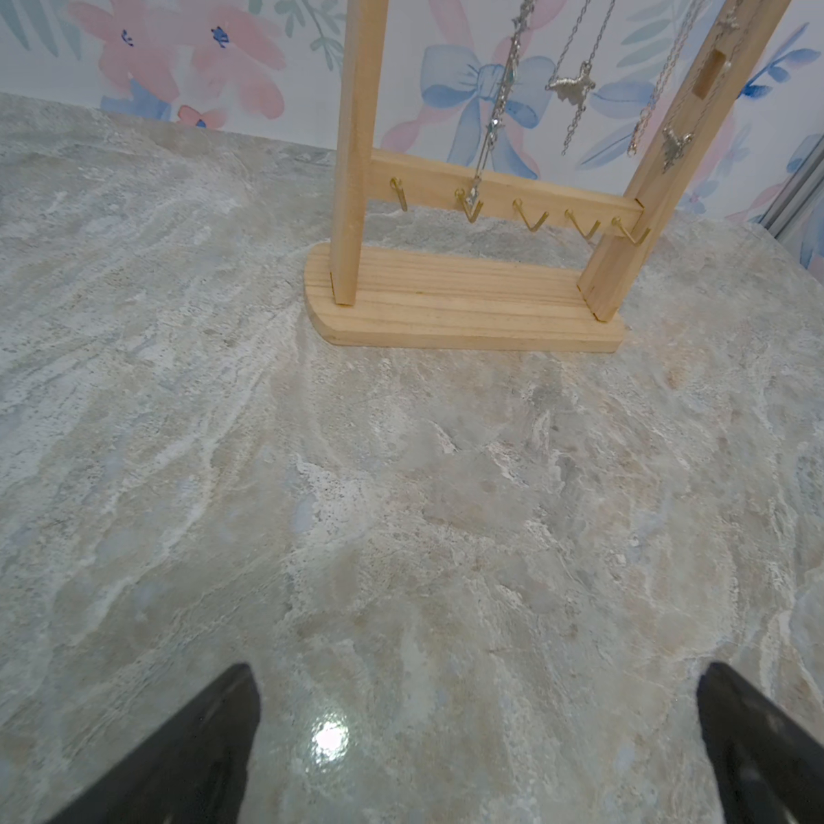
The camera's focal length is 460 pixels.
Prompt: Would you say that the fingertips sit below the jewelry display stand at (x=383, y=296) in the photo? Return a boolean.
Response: True

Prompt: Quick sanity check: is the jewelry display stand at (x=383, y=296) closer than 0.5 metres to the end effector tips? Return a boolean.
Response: True

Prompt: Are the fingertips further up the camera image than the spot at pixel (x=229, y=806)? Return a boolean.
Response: True

